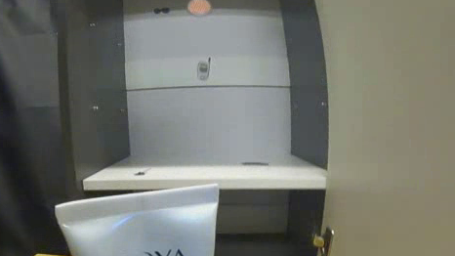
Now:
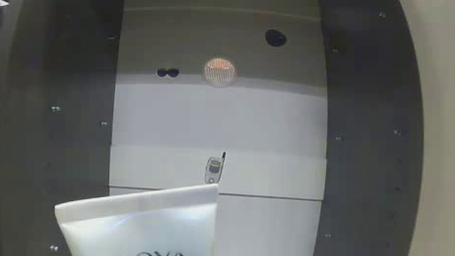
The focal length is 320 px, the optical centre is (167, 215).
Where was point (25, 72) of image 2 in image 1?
[76, 2]
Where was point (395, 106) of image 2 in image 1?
[310, 3]
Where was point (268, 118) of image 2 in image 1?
[238, 34]
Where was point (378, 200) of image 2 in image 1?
[315, 64]
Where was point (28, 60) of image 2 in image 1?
out of view
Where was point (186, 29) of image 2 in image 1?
out of view
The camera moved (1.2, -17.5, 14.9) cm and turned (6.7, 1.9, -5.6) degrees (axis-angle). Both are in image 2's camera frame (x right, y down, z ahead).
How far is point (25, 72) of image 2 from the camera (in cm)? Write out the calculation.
Same point in image 1: (76, 2)
Lens distortion: too large to triangulate
Depth by eye ≈ 22.8 cm
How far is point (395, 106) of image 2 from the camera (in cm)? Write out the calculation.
Same point in image 1: (310, 3)
Lens distortion: too large to triangulate
Depth by eye ≈ 23.4 cm
